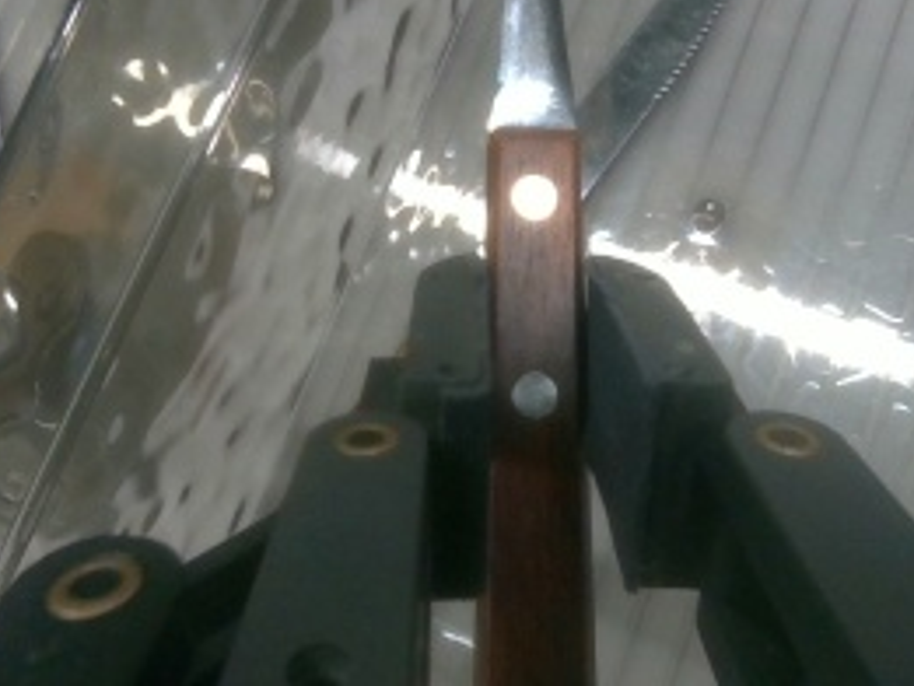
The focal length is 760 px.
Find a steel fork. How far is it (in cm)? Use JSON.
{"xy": [534, 355], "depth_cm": 8.6}
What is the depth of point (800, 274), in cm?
17.1
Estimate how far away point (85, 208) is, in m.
0.142
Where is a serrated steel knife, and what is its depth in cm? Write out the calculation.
Location: (663, 29)
Edges: (638, 30), (689, 67)
Apparent size = √((689 − 638)² + (67 − 30)²) = 63 px
Real size ≈ 1.6 cm
Depth = focal length × real size / apparent size = 760 × 1.6 / 63 = 19.3 cm
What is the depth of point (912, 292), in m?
0.166
